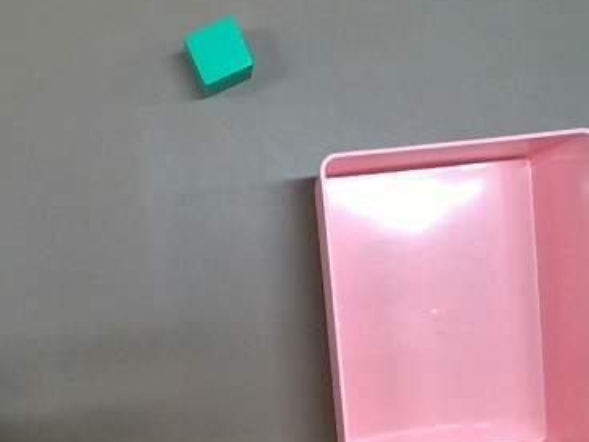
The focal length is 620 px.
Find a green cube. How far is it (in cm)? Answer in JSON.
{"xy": [218, 52], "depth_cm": 56.7}
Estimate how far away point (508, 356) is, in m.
0.649
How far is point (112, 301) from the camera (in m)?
0.634
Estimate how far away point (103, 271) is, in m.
0.630
